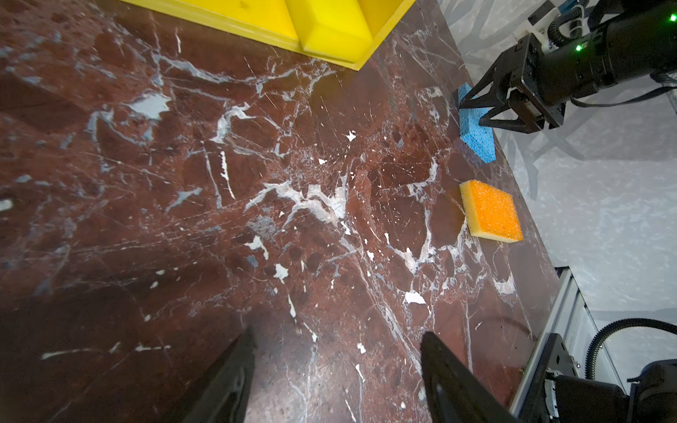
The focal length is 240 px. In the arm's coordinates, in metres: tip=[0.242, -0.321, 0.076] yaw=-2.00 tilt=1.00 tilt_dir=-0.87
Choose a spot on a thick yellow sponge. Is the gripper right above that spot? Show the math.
Thick yellow sponge: at (487, 203)
Spot straight below the gripper: (273, 337)
Error right in the picture ≈ 0.277 m
Error up in the picture ≈ 0.143 m
Picture right, in the arm's axes = (cos(yaw), sin(yaw)) = (cos(-2.00), sin(-2.00)) = (-0.416, -0.909)
Picture up, in the arm's axes = (-sin(yaw), cos(yaw)) = (0.909, -0.416)
Move = error right · picture right + error up · picture up = 0.277 · (-0.416, -0.909) + 0.143 · (0.909, -0.416) = (0.015, -0.311) m
Target = tip + move = (0.242, -0.321) + (0.015, -0.311) = (0.257, -0.632) m
Length of the move = √(0.015² + (-0.311)²) = 0.311 m
Lined up (within 0.02 m)? 0.311 ≥ 0.02, so no
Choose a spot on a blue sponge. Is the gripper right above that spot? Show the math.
Blue sponge: at (476, 135)
Spot straight below the gripper: (273, 337)
Error right in the picture ≈ 0.300 m
Error up in the picture ≈ 0.260 m
Picture right, in the arm's axes = (cos(yaw), sin(yaw)) = (cos(-2.00), sin(-2.00)) = (-0.416, -0.909)
Picture up, in the arm's axes = (-sin(yaw), cos(yaw)) = (0.909, -0.416)
Move = error right · picture right + error up · picture up = 0.300 · (-0.416, -0.909) + 0.260 · (0.909, -0.416) = (0.112, -0.381) m
Target = tip + move = (0.242, -0.321) + (0.112, -0.381) = (0.354, -0.702) m
Length of the move = √(0.112² + (-0.381)²) = 0.397 m
Lined up (within 0.02 m)? 0.397 ≥ 0.02, so no
